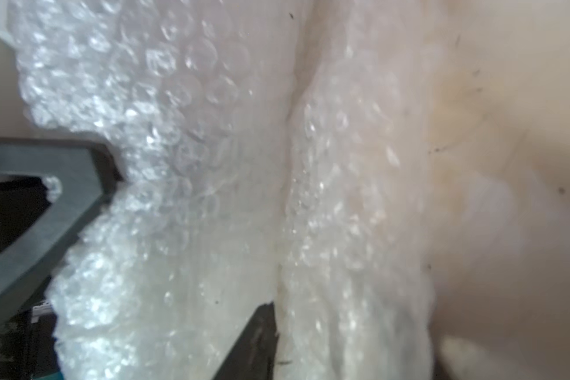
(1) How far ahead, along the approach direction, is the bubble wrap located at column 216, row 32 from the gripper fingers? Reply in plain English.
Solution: 32 mm along the approach axis.
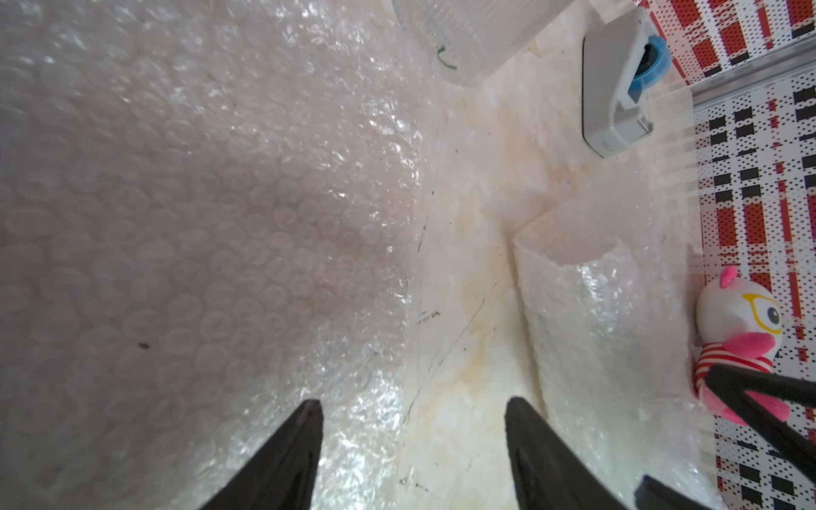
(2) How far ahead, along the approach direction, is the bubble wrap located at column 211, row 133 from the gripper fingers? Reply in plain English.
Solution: 53 mm along the approach axis.
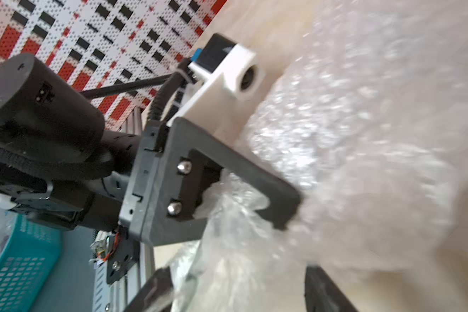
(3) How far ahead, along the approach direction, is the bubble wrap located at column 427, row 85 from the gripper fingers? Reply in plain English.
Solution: 34 mm along the approach axis.
